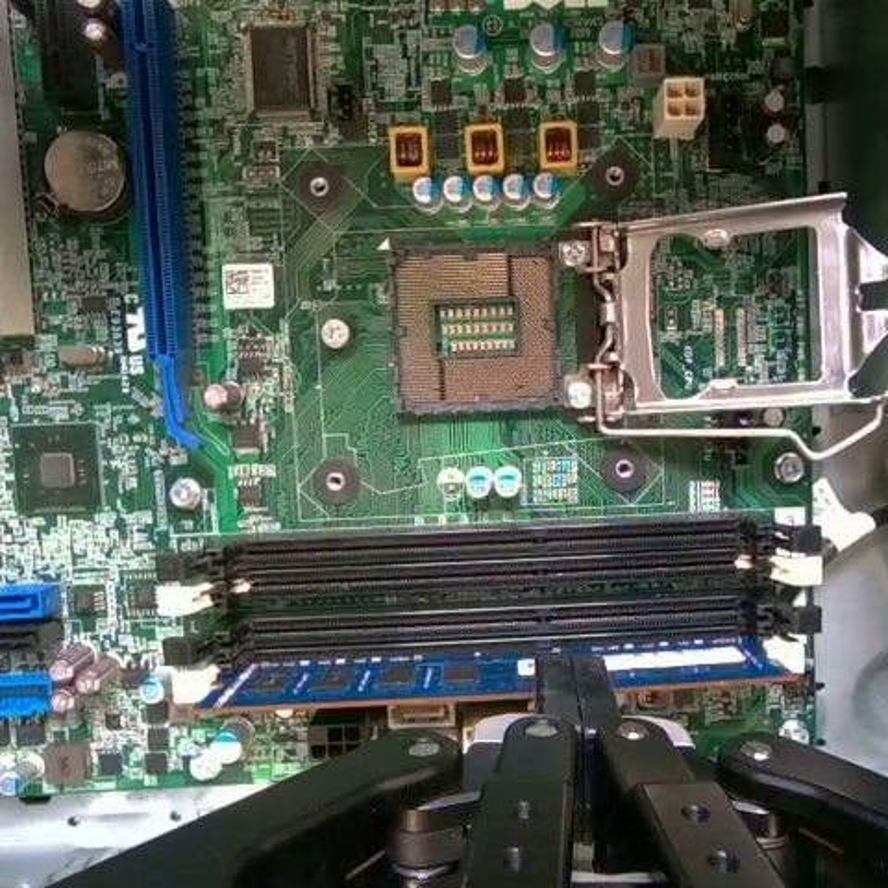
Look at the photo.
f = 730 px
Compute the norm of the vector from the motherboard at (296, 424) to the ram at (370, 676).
6.6 cm
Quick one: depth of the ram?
17.9 cm
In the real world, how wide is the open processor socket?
4.0 cm
